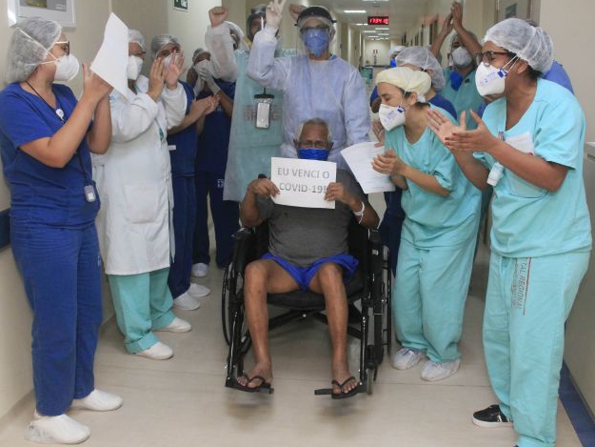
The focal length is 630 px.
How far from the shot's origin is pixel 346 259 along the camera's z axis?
266 centimetres

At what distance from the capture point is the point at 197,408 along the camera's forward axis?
8.08ft

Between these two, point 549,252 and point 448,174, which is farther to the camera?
point 448,174

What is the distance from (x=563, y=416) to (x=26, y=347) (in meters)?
2.04

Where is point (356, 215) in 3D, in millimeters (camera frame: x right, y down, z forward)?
(251, -33, 2673)

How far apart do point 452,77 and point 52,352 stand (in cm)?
293

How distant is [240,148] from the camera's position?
3575 mm

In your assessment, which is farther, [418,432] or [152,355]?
[152,355]

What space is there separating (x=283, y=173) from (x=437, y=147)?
2.06 ft

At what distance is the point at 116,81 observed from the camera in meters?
2.05

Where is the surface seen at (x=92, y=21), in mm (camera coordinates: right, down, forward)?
(-929, -916, 2819)

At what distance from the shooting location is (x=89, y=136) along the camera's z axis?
2.26 meters

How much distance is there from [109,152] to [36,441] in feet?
3.74

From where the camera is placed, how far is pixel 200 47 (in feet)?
14.8

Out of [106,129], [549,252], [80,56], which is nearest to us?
[549,252]

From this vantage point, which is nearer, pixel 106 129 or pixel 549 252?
pixel 549 252

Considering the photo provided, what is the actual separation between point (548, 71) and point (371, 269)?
101cm

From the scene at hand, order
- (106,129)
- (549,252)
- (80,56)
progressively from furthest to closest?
(80,56) > (106,129) > (549,252)

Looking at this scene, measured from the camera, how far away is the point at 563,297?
6.28 feet

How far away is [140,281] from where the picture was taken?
2.78 meters

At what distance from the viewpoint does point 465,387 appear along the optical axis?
263cm

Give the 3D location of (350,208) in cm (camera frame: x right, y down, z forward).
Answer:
(22, -6, 263)

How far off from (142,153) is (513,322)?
64.1 inches
